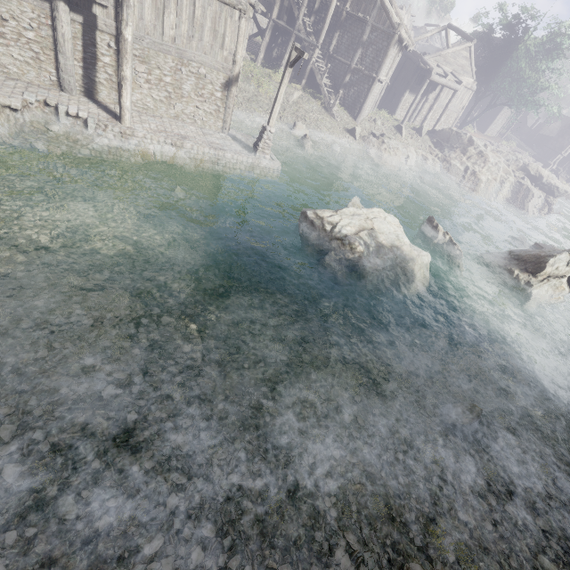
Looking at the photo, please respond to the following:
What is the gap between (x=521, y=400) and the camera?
31.5 ft

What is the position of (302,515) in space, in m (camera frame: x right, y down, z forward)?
(0.31, 4.16, 5.15)

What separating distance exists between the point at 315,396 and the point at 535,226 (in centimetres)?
3590

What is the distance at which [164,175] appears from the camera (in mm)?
12695

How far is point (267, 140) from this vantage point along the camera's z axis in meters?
15.2

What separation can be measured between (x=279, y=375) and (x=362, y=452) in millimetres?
2575

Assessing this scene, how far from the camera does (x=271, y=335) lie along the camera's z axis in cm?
841

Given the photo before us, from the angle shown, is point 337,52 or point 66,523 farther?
point 337,52

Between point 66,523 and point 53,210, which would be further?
point 53,210

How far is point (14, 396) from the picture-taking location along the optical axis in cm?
531

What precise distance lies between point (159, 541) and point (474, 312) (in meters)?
14.9

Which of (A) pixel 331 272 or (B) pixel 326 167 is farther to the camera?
(B) pixel 326 167

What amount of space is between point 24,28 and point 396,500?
19042mm

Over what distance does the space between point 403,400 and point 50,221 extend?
11.8 metres

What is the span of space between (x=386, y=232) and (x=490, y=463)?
921cm

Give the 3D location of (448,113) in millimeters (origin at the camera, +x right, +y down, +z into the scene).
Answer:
(19640, -20604, 34250)

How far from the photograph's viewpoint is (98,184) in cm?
1073

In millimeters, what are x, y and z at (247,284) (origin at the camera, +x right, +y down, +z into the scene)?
(-1284, -15, 9664)

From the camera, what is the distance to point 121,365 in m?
6.36

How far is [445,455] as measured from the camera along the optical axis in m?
6.98

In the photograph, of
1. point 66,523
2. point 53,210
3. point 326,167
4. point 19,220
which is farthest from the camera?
point 326,167

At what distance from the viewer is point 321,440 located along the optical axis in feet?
21.0

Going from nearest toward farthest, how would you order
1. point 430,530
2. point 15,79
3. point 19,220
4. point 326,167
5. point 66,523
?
1. point 66,523
2. point 430,530
3. point 19,220
4. point 15,79
5. point 326,167
